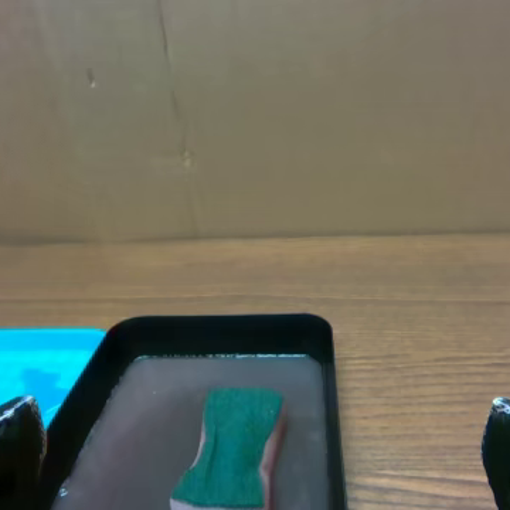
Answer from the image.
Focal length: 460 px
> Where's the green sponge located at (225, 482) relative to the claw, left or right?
Left.
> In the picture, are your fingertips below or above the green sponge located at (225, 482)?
Above.
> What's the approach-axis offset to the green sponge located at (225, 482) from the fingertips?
Roughly 11.2 cm.
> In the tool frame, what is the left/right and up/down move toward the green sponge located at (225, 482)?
Left by 2.1 cm; down by 15.7 cm.
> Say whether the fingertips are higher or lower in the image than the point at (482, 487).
Higher.
